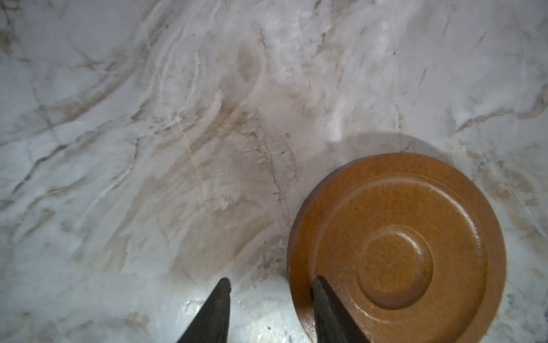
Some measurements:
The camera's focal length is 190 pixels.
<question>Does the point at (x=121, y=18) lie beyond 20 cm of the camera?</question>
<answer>No</answer>
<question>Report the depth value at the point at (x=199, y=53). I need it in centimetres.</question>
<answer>About 10.3 cm.</answer>
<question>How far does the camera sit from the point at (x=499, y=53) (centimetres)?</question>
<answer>About 10.5 cm from the camera.</answer>
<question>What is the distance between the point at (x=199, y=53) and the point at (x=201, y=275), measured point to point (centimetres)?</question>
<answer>Just about 11.2 cm.</answer>
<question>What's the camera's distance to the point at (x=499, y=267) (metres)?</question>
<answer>It's roughly 0.096 m from the lens.</answer>
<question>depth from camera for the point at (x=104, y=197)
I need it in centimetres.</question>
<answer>10.4 cm, roughly.</answer>
